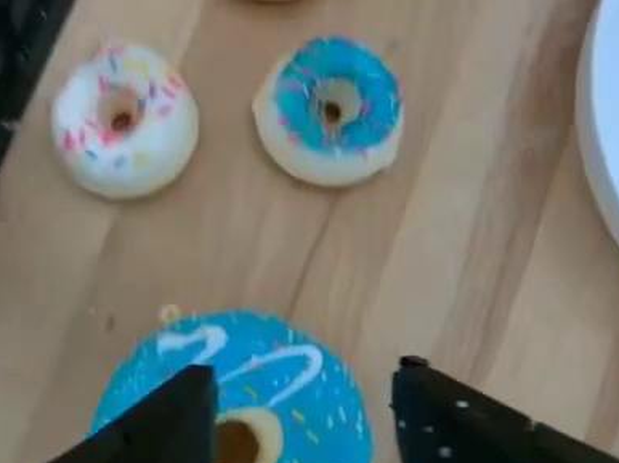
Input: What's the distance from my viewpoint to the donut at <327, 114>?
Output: 0.161m
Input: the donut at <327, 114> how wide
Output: 0.046m
